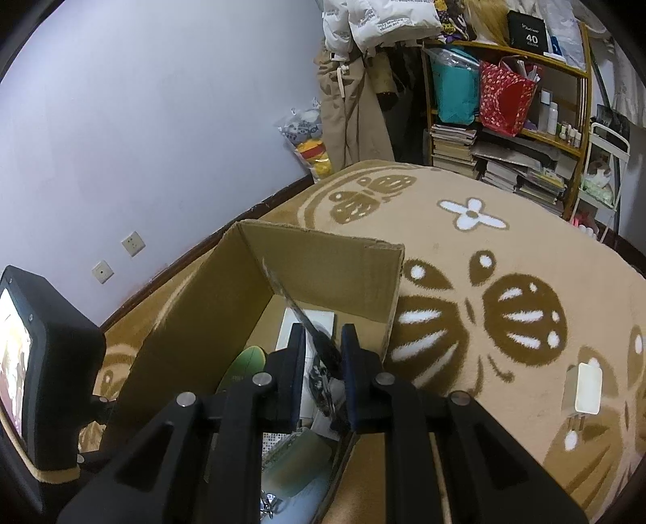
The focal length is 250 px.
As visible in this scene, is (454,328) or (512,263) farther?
(512,263)

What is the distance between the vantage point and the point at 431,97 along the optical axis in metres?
0.747

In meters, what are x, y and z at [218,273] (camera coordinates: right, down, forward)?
(-0.083, 0.005, 0.189)

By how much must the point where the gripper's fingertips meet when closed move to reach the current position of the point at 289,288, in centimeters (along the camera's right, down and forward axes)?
(-3.4, -1.6, 12.1)

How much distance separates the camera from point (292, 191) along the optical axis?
4.135 feet

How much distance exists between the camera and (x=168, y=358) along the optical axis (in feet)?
0.489

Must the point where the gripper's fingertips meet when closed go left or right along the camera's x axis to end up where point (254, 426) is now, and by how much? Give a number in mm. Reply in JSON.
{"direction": "left", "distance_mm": 19}

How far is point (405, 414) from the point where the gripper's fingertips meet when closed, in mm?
75

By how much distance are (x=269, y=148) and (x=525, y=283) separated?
1137 mm

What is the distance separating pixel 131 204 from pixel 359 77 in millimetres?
1040

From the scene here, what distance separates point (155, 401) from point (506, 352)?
11.92 inches

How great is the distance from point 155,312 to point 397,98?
1.152 meters

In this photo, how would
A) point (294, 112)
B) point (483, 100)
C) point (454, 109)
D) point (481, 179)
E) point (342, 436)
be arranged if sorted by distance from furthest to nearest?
point (294, 112)
point (481, 179)
point (454, 109)
point (483, 100)
point (342, 436)

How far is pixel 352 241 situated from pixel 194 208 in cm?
101.9

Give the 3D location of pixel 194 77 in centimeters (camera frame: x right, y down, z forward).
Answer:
(-51.1, -76.7, 68.7)

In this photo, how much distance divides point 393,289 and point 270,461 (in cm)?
14.9

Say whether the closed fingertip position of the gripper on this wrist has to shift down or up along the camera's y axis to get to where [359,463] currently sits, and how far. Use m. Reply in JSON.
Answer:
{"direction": "down", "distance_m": 0.119}

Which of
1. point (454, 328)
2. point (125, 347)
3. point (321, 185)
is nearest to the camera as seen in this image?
point (454, 328)

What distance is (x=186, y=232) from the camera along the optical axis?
0.995m

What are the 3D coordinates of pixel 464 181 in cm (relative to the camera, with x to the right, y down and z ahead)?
(26.5, -16.1, 38.9)

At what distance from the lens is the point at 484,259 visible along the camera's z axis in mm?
249

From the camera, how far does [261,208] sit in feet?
3.929

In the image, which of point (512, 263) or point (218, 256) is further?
point (512, 263)

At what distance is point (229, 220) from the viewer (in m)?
1.118

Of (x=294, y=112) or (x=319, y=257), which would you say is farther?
(x=294, y=112)

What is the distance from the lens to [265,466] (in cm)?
10.7

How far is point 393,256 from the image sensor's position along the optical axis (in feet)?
0.528
